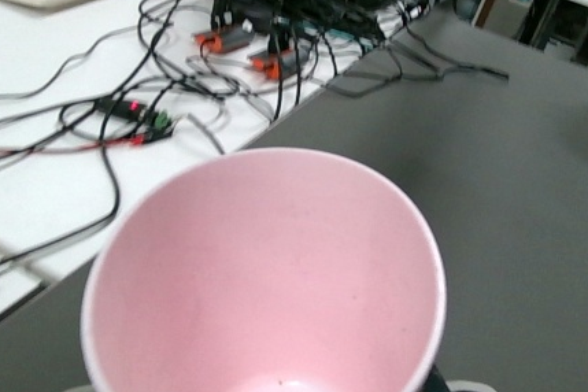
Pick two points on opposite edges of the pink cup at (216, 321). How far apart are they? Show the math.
Real size: about 6.6 cm
Endpoints: (82, 321), (443, 321)
Apparent size = 443 - 82 = 361 px
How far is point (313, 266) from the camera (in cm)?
14.6
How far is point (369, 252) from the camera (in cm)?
13.3
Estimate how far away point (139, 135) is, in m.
0.621
